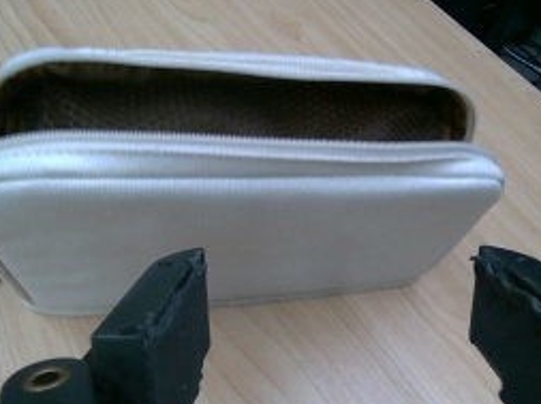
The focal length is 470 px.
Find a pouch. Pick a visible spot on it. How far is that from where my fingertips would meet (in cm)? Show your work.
Where the fingertips would meet: pixel (339, 272), depth ≈ 11.2 cm
Pouch: pixel (289, 163), depth ≈ 15.4 cm
Ahead = object depth - fingertip depth = 15.4 - 11.2 = 4.2 cm
Right of the fingertips ≈ -1.3 cm
Down from the fingertips ≈ -3.4 cm
Distance = √(ahead² + right² + down²) = √(4.2² + (-1.3)² + (-3.4)²) = 5.6 cm
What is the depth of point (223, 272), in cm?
20.2
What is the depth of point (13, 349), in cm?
20.1
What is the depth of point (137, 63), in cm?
16.0
